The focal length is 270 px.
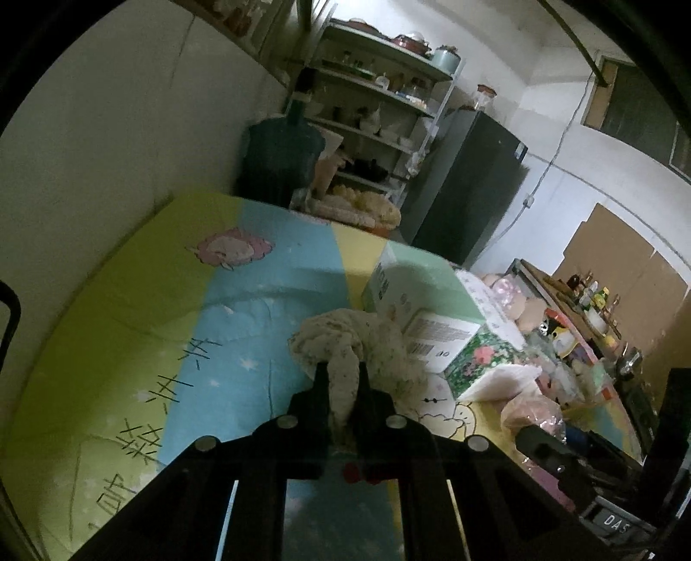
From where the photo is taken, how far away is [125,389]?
0.109 m

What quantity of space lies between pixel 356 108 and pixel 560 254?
71.12 inches

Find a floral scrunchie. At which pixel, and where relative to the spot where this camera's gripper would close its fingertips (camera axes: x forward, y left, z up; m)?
(346, 341), offset (-0.013, -0.002, 0.017)

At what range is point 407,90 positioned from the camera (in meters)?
1.514

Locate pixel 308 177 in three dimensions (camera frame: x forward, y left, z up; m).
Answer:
(0.838, 0.118, 0.427)

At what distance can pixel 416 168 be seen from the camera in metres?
1.698

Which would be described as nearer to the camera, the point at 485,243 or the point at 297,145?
the point at 297,145

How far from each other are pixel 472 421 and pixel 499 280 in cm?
21.5

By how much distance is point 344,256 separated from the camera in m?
0.310

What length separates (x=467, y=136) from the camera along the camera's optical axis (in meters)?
1.401

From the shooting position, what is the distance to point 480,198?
5.773 feet

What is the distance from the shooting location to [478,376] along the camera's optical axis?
17.3cm

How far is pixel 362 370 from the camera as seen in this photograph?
10.8cm

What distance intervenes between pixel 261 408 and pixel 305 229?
24.4 cm

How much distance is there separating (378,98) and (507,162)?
1078 millimetres

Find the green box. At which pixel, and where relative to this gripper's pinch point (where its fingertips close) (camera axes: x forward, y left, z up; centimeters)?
(415, 294), offset (3.8, -4.7, 3.9)

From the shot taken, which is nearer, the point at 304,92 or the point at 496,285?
the point at 496,285

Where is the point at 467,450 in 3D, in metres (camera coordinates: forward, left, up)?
(0.063, -0.037, -0.044)

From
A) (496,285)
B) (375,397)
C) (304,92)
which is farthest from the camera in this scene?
(304,92)
